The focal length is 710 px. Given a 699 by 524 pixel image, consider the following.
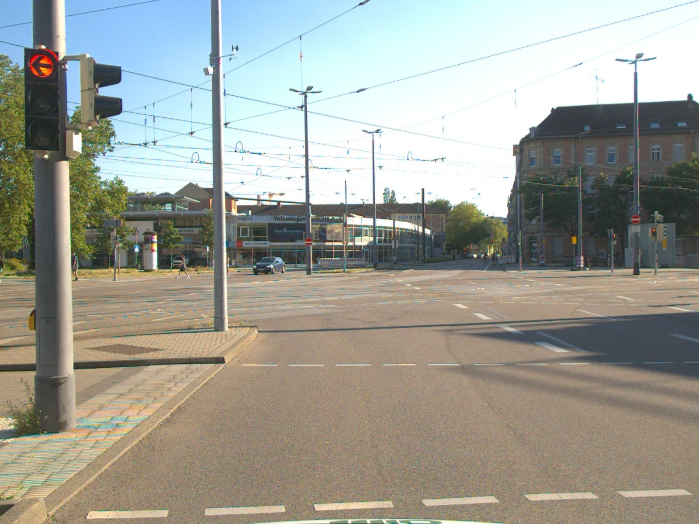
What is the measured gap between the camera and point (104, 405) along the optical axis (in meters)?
7.23

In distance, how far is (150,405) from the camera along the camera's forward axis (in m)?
7.23

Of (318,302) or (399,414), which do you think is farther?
(318,302)

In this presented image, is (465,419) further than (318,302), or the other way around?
(318,302)

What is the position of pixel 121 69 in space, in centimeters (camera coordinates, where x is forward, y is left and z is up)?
(621, 201, 162)

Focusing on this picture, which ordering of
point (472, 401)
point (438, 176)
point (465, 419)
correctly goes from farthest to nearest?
point (438, 176), point (472, 401), point (465, 419)

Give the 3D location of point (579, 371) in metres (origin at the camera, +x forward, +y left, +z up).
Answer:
(10.19, -3.32, -1.50)

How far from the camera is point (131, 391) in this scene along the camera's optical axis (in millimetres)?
8077

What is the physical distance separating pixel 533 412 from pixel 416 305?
14.1 m

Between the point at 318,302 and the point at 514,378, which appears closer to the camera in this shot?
the point at 514,378

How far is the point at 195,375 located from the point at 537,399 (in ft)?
13.9

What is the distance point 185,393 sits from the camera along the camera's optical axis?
25.8 ft

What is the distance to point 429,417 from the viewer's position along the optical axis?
6949 millimetres

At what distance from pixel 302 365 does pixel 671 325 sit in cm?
1079

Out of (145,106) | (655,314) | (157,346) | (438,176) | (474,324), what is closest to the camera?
(157,346)

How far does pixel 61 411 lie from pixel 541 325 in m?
12.5

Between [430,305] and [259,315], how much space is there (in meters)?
5.58

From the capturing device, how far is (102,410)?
7.04m

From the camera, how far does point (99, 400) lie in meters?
7.56

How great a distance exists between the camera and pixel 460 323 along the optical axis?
16.8 meters

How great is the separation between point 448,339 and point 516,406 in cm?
616

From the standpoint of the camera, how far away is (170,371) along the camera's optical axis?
9.48 meters

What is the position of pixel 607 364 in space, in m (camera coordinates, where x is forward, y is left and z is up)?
(10.67, -3.90, -1.48)
